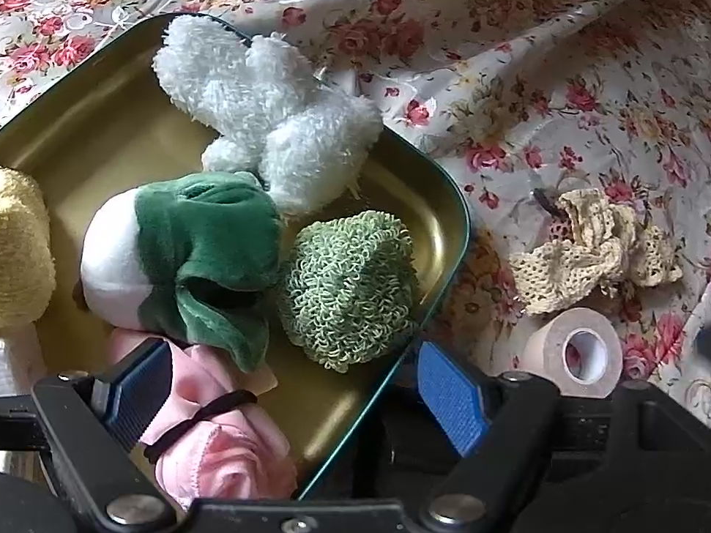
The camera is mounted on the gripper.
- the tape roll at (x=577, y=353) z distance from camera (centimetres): 24.5
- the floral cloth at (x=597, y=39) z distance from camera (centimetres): 35.4
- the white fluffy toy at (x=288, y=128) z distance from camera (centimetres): 24.3
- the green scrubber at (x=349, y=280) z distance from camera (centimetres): 20.3
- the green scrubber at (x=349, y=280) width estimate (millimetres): 58
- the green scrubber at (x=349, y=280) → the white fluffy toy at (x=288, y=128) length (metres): 0.079
